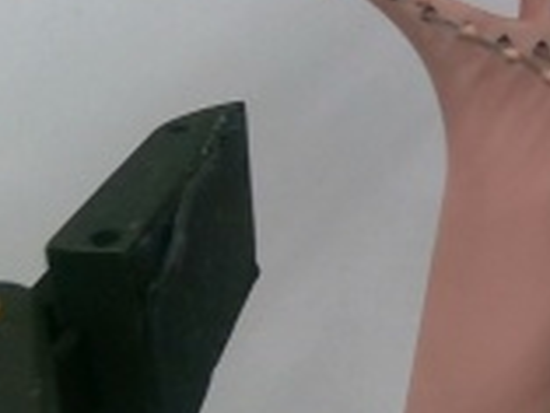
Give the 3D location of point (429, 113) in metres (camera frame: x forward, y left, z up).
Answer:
(0.252, -0.052, 0.031)

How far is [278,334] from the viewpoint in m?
0.206

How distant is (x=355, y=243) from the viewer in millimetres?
222

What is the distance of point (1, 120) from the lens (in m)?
0.270

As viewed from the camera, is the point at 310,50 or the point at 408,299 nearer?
the point at 408,299

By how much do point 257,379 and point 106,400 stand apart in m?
0.121

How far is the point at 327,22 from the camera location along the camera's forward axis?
288 millimetres

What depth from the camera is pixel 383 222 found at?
0.225 metres

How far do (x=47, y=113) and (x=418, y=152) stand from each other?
125 mm

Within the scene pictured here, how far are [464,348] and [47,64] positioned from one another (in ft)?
0.703

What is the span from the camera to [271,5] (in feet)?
0.979

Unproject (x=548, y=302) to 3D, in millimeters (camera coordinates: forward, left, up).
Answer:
(113, -42, -15)

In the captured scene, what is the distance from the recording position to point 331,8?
293 millimetres

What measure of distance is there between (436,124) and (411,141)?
0.012 m

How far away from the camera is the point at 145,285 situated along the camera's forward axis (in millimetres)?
77

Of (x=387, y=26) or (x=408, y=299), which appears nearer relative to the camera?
(x=408, y=299)

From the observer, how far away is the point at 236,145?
98 millimetres

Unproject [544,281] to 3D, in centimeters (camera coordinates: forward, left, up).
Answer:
(11.2, -4.1, -1.2)

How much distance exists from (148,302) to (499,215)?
5.8 cm

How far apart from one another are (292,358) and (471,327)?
3.60 inches
